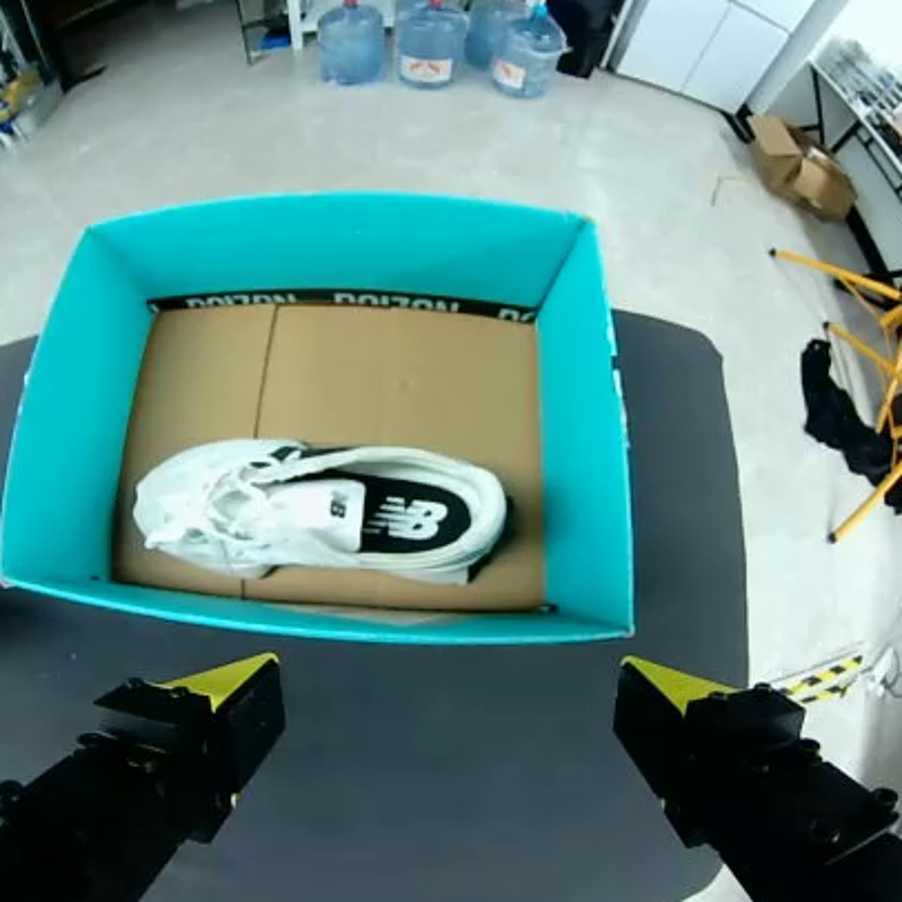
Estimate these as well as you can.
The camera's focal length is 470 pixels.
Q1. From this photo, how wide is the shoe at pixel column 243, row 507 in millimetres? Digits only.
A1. 78

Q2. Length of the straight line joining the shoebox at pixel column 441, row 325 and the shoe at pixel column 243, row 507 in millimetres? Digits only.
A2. 244

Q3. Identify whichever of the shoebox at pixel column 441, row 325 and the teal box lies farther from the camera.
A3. shoebox

